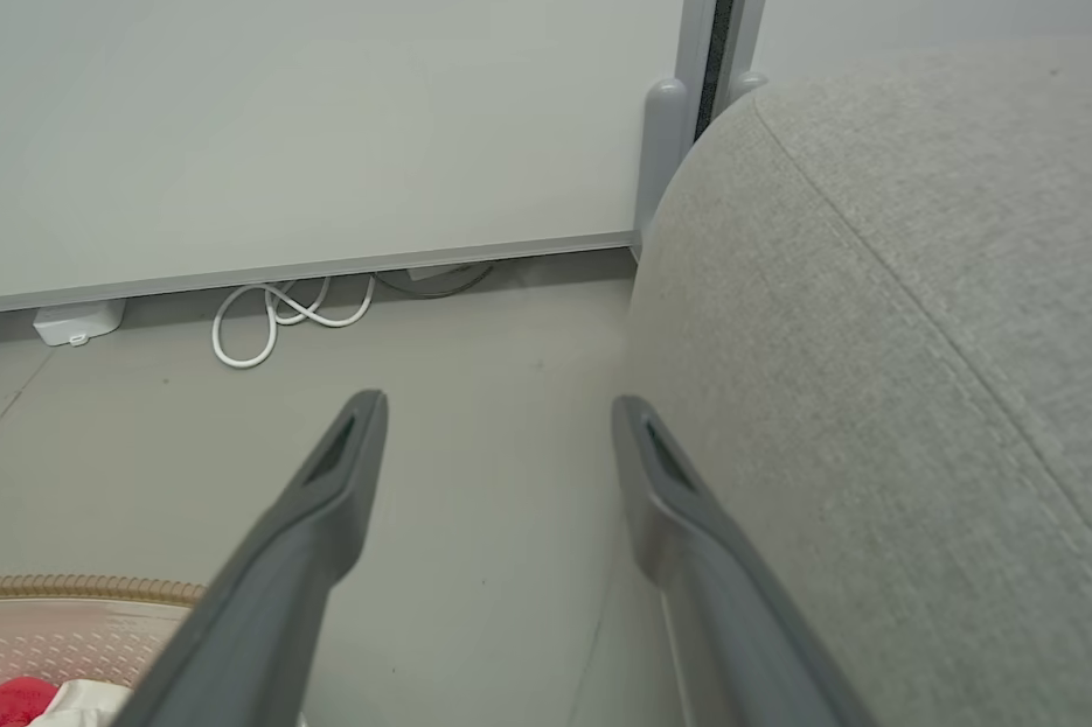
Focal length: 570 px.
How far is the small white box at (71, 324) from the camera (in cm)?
66.5
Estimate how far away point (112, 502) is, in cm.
53.8
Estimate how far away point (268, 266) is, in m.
0.652
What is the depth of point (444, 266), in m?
0.739
